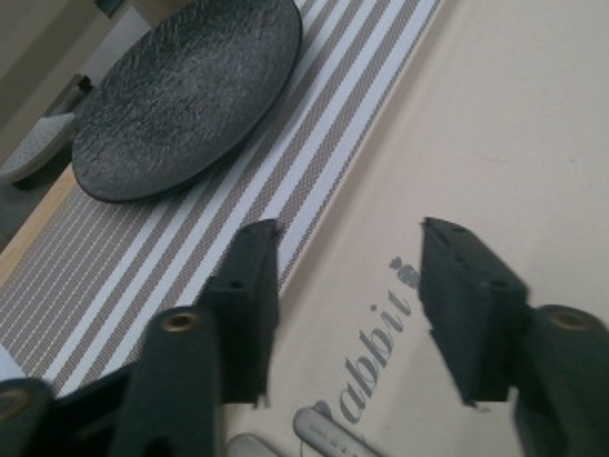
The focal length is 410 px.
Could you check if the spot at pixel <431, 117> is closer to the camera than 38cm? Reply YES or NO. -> YES.
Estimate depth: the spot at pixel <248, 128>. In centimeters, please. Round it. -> 25cm.
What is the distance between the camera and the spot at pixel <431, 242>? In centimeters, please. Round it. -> 10cm.
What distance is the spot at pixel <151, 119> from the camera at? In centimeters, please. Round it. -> 33cm.
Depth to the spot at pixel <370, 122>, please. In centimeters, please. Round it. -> 24cm.
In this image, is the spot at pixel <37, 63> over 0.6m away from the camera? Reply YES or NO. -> YES.
